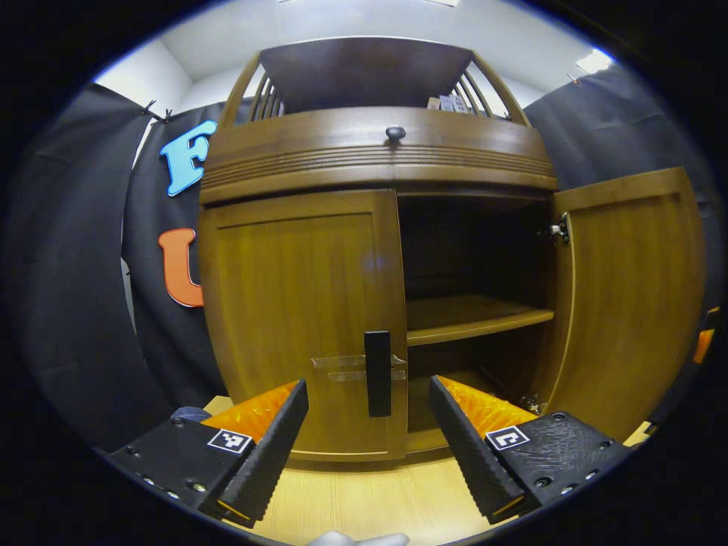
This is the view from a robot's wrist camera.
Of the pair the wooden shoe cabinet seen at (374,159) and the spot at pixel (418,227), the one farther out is the spot at pixel (418,227).
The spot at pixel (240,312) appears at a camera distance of 11.2 inches.
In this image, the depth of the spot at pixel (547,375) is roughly 12.0 inches.
